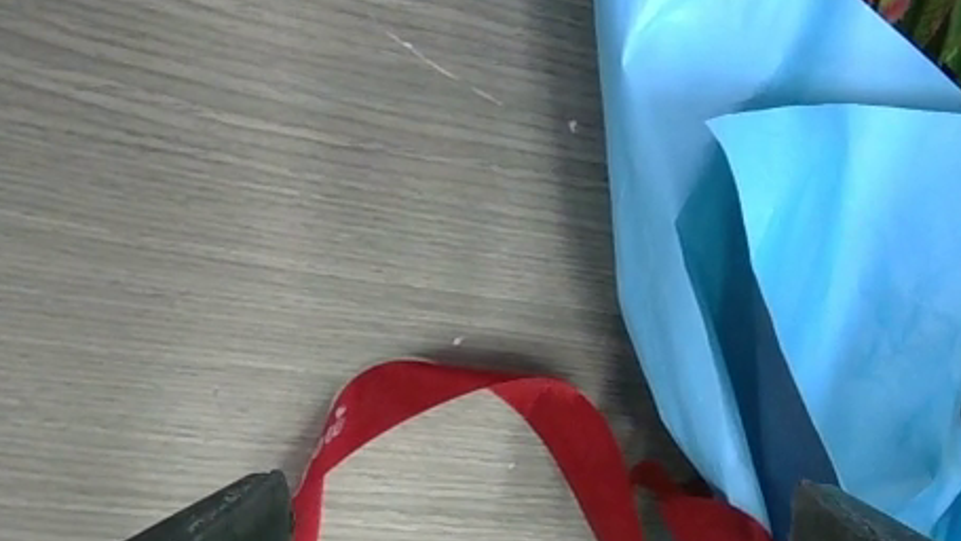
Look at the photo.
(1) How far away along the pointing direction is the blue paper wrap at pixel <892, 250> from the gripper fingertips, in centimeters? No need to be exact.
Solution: 9 centimeters
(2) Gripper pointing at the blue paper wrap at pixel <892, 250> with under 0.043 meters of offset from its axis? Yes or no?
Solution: No
